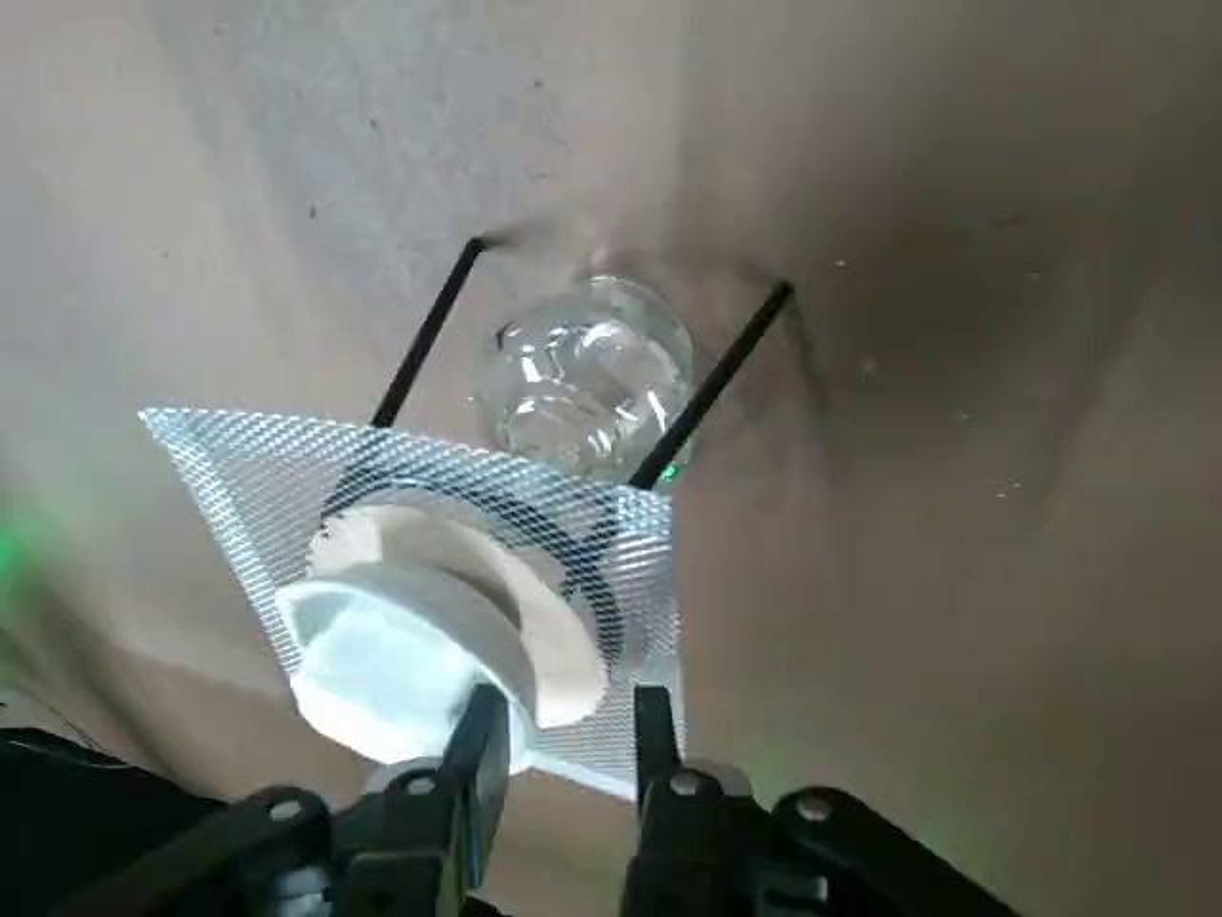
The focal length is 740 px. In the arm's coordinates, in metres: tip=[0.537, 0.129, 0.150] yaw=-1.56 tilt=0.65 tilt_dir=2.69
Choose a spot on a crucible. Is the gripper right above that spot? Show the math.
Crucible: pixel (384, 660)
Spot straight below the gripper: (596, 664)
Error right in the image ≈ -0.037 m
Error up in the image ≈ 0.014 m
Image right, in the arm's axes = (cos(yaw), sin(yaw)) = (cos(-1.56), sin(-1.56)) = (0.011, -1.000)
Image up, in the arm's axes = (-sin(yaw), cos(yaw)) = (1.000, 0.011)
Move = error right × image right + error up × image up = -0.037 × (0.011, -1.000) + 0.014 × (1.000, 0.011) = (0.014, 0.037) m
Target = tip + move = (0.537, 0.129) + (0.014, 0.037) = (0.551, 0.166) m
Length of the move = √(0.014² + 0.037²) = 0.040 m
Lined up (within 0.02 m)? 0.040 ≥ 0.02, so no
